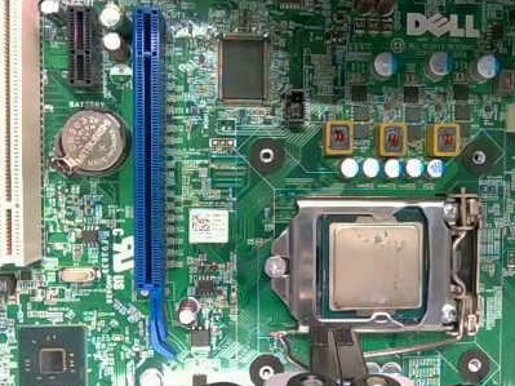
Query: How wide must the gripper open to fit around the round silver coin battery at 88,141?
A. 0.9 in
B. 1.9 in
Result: A
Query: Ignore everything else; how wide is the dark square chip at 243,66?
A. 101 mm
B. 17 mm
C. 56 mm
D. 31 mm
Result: B
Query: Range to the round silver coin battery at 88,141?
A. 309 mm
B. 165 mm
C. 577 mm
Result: B
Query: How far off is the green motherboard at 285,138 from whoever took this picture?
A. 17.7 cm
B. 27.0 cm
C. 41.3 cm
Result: A
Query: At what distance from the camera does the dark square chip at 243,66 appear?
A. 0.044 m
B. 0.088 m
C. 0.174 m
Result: C
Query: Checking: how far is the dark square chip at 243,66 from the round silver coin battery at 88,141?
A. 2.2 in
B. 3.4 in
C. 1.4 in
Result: A
